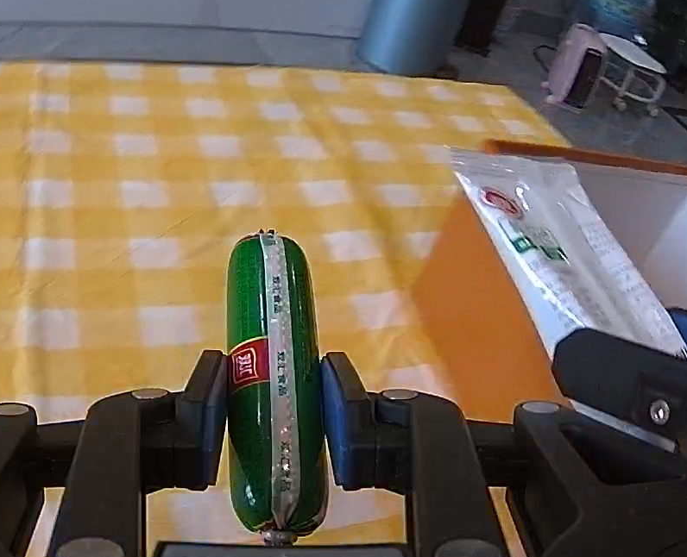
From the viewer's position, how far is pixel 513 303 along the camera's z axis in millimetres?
316

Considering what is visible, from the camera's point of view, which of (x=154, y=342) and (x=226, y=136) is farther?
(x=226, y=136)

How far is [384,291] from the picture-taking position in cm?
40.7

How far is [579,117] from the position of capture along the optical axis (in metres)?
1.803

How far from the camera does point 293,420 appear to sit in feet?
0.442

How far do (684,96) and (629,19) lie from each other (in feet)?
1.824

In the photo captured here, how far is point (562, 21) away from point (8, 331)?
8.035 feet

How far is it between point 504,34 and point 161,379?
2.176 metres

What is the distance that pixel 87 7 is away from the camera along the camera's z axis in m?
1.378

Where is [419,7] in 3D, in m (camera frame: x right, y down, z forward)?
(0.205, -0.684, 1.522)

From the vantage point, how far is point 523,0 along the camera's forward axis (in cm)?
218.2

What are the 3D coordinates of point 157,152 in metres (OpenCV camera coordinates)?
(-0.134, -0.091, 0.443)

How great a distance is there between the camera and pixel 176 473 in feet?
0.334

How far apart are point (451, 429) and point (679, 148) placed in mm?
2167

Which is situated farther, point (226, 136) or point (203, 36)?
point (203, 36)

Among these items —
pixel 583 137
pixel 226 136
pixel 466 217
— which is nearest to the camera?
pixel 466 217

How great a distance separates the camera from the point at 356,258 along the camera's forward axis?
423mm

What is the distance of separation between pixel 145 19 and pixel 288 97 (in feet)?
3.704

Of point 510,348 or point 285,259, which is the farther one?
point 510,348

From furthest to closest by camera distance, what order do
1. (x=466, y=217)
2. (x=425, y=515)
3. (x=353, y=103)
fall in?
(x=353, y=103) → (x=466, y=217) → (x=425, y=515)

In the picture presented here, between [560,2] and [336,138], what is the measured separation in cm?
213.1

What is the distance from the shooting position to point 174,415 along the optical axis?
10.9 cm

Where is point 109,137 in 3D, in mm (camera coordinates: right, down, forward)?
(-171, -102, 439)
